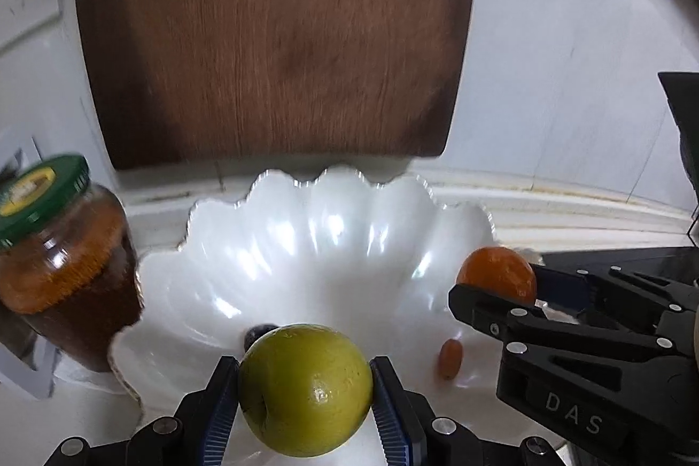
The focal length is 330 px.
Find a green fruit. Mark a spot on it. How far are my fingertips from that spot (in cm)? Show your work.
Where the fingertips would meet: pixel (302, 365), depth ≈ 13.1 cm
Green fruit: pixel (305, 383), depth ≈ 9.3 cm
Ahead = object depth - fingertip depth = 9.3 - 13.1 = -3.8 cm
Right of the fingertips ≈ 0.1 cm
Down from the fingertips ≈ -0.4 cm
Distance = √(ahead² + right² + down²) = √((-3.8)² + 0.1² + (-0.4)²) = 3.8 cm
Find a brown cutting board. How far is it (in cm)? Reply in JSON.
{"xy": [231, 36], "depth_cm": 16.0}
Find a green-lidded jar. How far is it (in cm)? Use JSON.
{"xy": [53, 231], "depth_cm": 13.2}
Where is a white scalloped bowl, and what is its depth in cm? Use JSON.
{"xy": [365, 260], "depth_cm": 27.3}
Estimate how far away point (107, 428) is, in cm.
18.7
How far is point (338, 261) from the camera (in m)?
0.271
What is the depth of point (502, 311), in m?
0.118
